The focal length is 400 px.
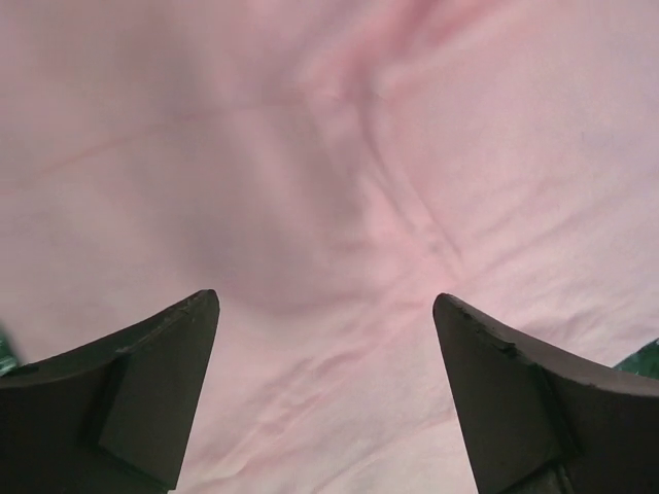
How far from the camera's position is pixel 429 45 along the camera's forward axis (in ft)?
0.61

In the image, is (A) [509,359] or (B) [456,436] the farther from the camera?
(B) [456,436]

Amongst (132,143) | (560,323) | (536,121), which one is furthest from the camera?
(560,323)

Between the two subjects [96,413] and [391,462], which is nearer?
[96,413]

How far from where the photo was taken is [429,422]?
0.25 metres

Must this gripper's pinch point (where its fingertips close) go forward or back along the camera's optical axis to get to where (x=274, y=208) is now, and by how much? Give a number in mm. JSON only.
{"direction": "forward", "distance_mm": 46}

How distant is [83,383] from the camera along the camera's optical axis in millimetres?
69

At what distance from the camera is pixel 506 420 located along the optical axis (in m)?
0.09

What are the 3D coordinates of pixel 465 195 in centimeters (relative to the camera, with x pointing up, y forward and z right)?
(2.9, 21.0, 7.1)

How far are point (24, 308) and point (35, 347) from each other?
2.0 centimetres

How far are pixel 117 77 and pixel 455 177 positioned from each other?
0.16 m

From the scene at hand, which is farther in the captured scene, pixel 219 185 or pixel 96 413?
pixel 219 185

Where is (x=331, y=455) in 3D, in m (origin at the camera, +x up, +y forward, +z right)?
(-0.125, 0.243, 0.000)

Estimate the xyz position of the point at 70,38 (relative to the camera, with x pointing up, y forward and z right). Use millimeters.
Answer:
(85, 159, -105)

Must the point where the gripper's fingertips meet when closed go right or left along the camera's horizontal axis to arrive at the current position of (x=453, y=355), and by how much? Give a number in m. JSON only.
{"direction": "right", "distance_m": 0.042}

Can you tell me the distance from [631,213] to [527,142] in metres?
0.08

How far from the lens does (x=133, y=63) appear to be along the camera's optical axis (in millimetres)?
167

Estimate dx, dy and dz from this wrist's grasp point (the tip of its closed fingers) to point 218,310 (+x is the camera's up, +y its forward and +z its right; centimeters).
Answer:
(-0.3, 0.0, -4.0)

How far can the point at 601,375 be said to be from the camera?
0.244ft

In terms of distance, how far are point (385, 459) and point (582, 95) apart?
23.6 centimetres

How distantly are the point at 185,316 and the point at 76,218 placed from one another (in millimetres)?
103

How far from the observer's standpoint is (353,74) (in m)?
0.18

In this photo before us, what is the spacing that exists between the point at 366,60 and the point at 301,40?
3.1cm

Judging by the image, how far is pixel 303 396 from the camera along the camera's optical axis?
0.23 m

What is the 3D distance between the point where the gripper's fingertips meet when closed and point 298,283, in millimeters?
61

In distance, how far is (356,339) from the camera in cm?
22.3

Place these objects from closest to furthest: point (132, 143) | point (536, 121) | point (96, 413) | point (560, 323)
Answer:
point (96, 413), point (132, 143), point (536, 121), point (560, 323)
